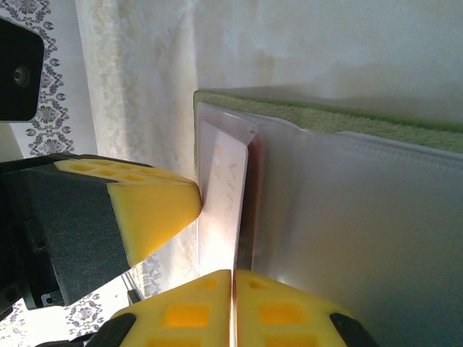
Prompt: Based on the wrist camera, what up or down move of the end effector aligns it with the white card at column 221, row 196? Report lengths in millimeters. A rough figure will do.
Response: To bring the jaws onto the white card at column 221, row 196 vertically in the wrist view, the gripper should travel 14 mm up.

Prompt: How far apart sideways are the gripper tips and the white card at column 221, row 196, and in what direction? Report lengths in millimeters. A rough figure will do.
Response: The TCP must translate sideways to align with the white card at column 221, row 196, by 5 mm left.

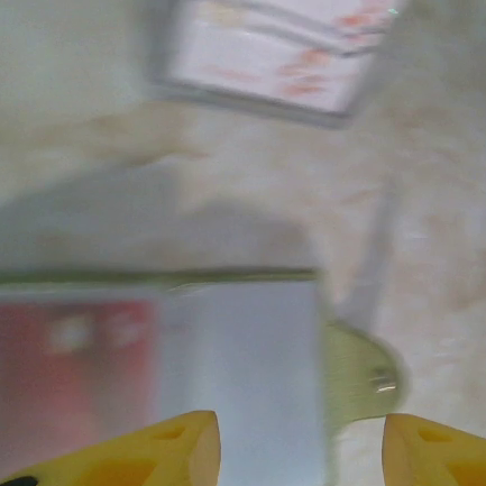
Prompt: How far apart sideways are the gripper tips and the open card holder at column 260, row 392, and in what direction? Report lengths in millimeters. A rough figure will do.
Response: The TCP must translate sideways to align with the open card holder at column 260, row 392, by 17 mm left.

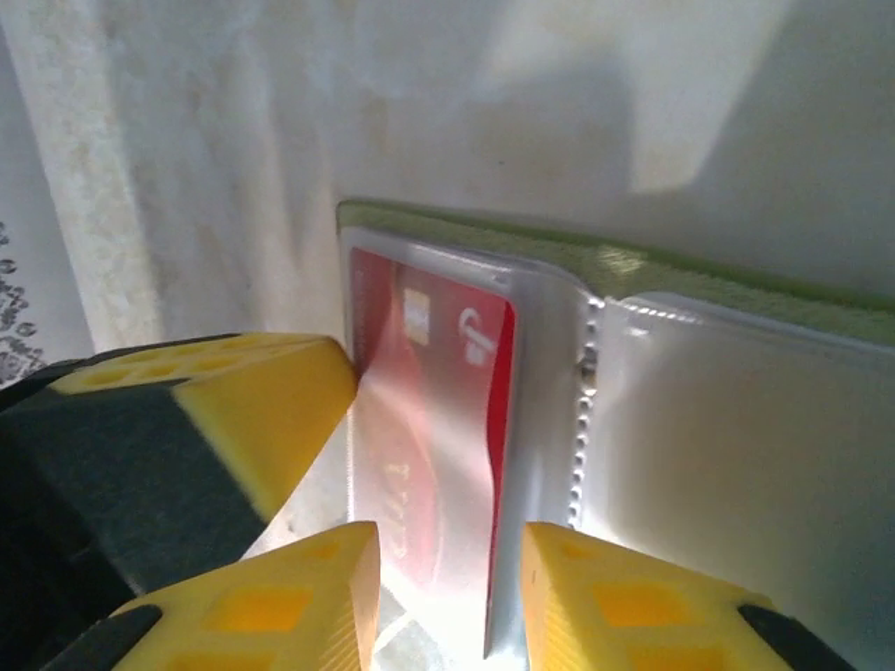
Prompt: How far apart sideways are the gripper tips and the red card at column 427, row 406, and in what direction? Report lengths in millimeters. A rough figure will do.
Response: The TCP must translate sideways to align with the red card at column 427, row 406, by 5 mm left.

